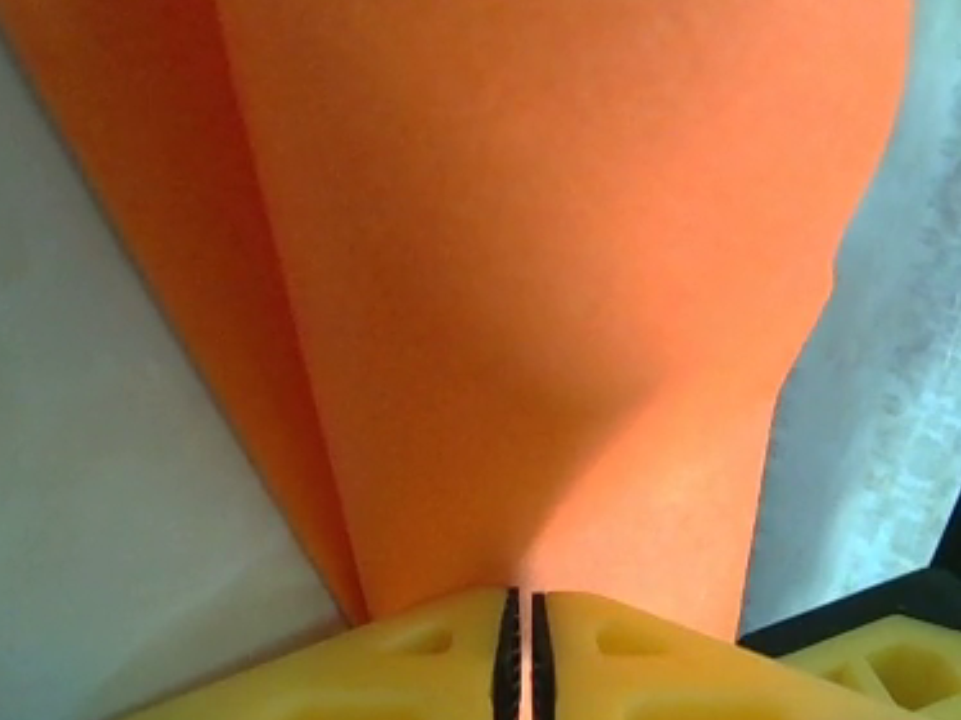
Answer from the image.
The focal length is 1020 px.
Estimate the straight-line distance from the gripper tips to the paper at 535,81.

roughly 5.2 centimetres

